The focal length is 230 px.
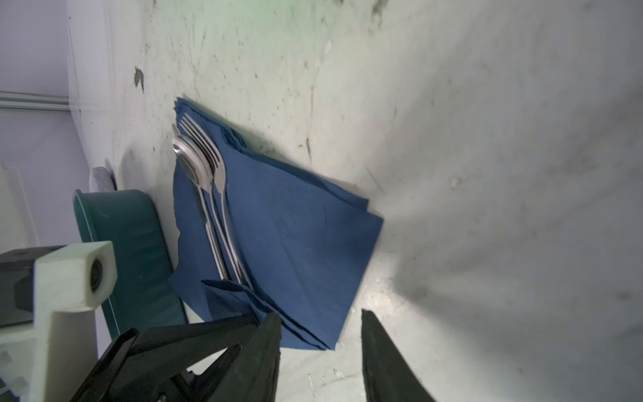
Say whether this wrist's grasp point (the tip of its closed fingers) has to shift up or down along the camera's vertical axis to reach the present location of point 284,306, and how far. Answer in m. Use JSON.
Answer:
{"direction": "down", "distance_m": 0.019}

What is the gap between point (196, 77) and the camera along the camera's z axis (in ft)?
0.58

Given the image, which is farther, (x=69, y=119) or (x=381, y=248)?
(x=69, y=119)

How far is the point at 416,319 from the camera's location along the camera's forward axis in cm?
10.0

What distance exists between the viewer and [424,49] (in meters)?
0.08

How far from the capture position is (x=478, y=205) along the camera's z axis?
3.07 inches

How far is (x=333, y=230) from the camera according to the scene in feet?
0.37

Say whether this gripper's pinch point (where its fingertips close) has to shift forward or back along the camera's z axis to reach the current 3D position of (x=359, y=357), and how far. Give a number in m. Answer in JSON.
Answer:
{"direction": "forward", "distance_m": 0.030}

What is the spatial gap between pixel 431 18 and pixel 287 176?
0.09 meters

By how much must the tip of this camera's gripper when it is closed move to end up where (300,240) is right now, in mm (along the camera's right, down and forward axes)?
(-9, -26, 33)

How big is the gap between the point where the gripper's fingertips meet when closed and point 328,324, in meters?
0.04

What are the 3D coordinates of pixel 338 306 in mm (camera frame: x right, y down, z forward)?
(11, 57, 122)

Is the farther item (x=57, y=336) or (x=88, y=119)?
(x=88, y=119)

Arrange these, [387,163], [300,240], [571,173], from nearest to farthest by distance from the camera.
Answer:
[571,173] < [387,163] < [300,240]

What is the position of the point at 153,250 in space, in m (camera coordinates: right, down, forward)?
(-0.204, 0.065, 0.279)

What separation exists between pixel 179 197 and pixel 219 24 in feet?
0.50

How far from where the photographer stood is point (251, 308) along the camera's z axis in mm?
167

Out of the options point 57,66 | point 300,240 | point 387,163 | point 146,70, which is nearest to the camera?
point 387,163

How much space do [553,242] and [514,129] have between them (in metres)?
0.03

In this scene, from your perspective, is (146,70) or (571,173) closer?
(571,173)

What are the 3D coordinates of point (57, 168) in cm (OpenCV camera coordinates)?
(-67.9, -6.4, 58.4)

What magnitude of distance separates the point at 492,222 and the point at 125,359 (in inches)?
8.27

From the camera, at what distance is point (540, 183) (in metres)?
0.07

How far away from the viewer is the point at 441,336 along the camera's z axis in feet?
0.31

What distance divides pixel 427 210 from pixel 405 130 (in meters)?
0.03

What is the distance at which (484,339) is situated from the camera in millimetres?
85

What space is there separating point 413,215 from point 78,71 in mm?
674
